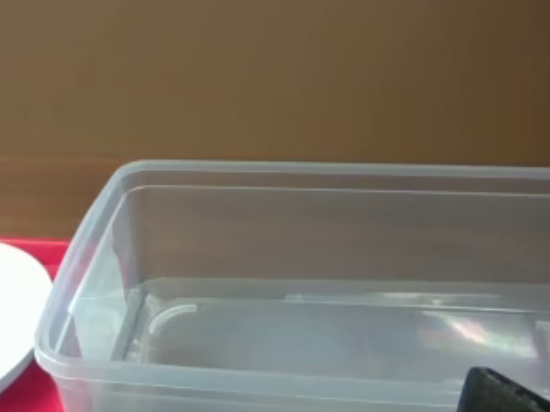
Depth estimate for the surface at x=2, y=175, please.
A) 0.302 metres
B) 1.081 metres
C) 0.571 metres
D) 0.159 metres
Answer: C) 0.571 metres
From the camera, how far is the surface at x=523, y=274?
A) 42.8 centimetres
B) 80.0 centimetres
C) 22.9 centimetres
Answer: A) 42.8 centimetres
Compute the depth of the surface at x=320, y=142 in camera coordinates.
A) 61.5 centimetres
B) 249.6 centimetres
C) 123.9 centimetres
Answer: A) 61.5 centimetres
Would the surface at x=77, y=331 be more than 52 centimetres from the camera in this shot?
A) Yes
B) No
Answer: B) No
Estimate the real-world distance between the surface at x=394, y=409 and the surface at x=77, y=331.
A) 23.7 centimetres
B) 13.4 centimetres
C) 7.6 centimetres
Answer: B) 13.4 centimetres
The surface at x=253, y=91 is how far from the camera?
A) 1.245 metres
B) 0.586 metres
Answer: B) 0.586 metres
